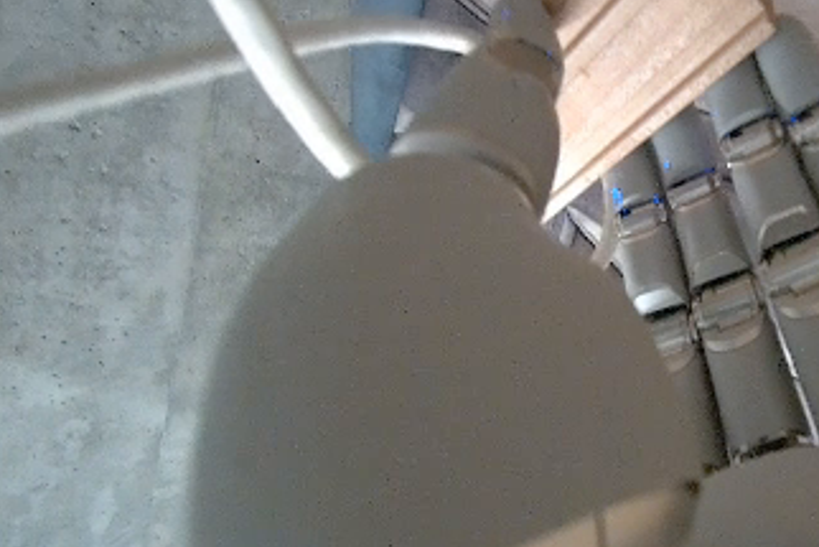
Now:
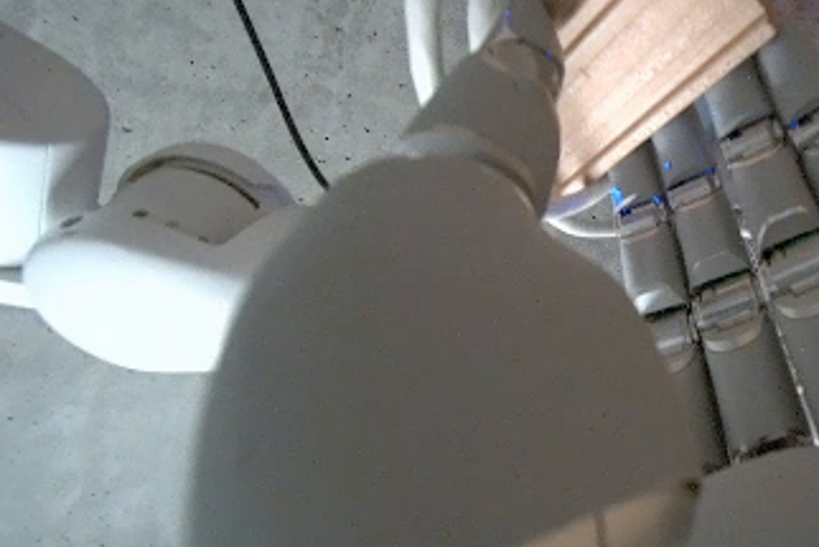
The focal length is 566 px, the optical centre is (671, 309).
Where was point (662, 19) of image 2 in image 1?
moved
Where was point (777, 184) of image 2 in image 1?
moved
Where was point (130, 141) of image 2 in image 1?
out of view
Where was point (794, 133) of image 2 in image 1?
moved
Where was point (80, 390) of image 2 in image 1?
out of view
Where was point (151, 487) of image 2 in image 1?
out of view
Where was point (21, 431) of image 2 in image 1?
out of view
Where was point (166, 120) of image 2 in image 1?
out of view
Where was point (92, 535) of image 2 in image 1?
out of view
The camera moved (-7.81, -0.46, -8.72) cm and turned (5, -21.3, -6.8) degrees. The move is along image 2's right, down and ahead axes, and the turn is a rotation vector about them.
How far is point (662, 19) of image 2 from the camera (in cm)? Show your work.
In image 1: it moved, so can't triangulate
Depth by eye ~ 11.9 cm
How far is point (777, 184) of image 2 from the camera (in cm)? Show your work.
In image 1: it moved, so can't triangulate
Depth by eye ~ 12.0 cm
